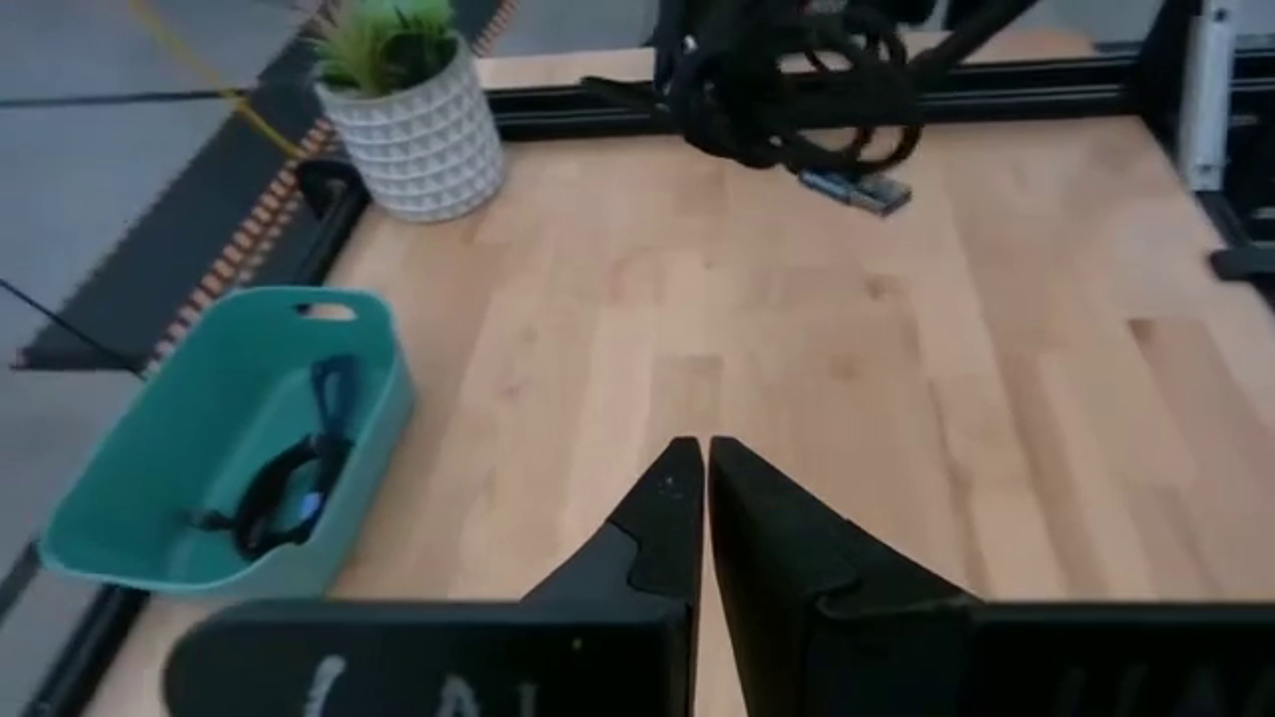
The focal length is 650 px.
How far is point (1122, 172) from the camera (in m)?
0.538
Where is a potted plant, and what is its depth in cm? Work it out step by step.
Pixel: (395, 78)
Opposite edges: (337, 127), (477, 81)
Apparent size = √((477 - 337)² + (127 - 81)²) = 147 px
Physical size ≈ 12.1 cm
Distance from the camera = focal length · physical size / apparent size = 650 · 12.1 / 147 = 53.5 cm
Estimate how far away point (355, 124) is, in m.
0.521
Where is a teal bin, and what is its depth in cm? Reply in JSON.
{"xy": [224, 409], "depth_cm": 44.3}
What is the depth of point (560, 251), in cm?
55.2
